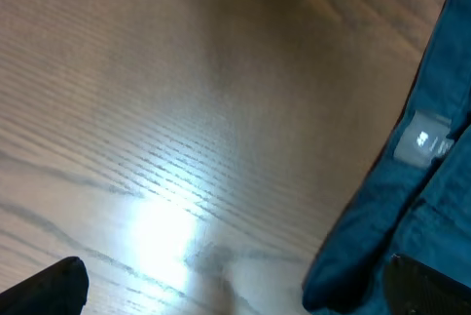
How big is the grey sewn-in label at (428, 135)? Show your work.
Physical span ≈ 4.0 cm
Edges: (414, 164), (438, 117)
Span in the image = sqrt((438 - 414)^2 + (164 - 117)^2) = 53 px
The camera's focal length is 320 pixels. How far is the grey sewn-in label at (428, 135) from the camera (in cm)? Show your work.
Distance from the camera = focal length * physical span / span in the image = 320 * 4.0 / 53 = 24.2 cm
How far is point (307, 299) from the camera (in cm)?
28.0
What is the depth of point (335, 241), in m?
0.267
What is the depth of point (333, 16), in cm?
22.5
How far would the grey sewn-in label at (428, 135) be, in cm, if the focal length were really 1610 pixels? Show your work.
Distance from the camera = focal length * physical span / span in the image = 1610 * 4.0 / 53 = 121.5 cm
